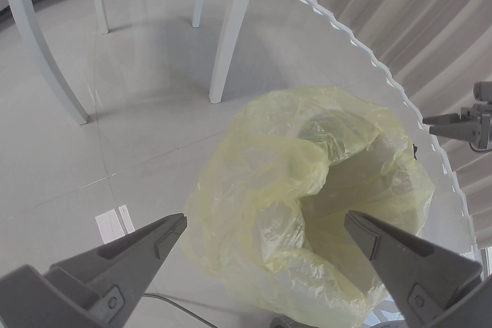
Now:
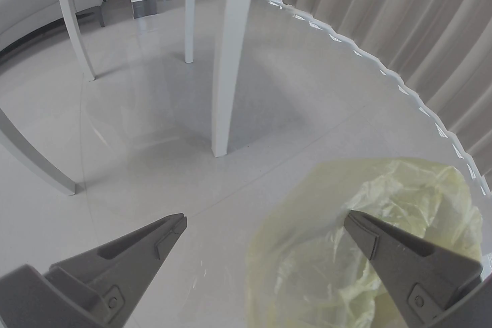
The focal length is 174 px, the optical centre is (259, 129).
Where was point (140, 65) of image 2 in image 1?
[150, 24]
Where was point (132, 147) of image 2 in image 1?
[141, 89]
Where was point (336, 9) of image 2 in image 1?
out of view
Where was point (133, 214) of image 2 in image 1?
[137, 140]
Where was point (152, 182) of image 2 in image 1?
[156, 117]
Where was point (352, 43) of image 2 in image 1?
[349, 32]
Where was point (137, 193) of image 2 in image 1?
[142, 124]
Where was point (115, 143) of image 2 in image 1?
[125, 85]
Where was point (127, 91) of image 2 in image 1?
[139, 45]
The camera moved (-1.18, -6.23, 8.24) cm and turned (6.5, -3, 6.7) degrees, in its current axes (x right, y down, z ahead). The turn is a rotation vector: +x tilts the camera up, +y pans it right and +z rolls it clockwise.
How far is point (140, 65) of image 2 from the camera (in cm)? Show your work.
Same point in image 1: (150, 24)
Lens distortion: too large to triangulate
Estimated depth ≈ 49.5 cm
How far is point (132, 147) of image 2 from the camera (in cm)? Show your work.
Same point in image 1: (141, 89)
Lens distortion: too large to triangulate
Estimated depth ≈ 32.9 cm
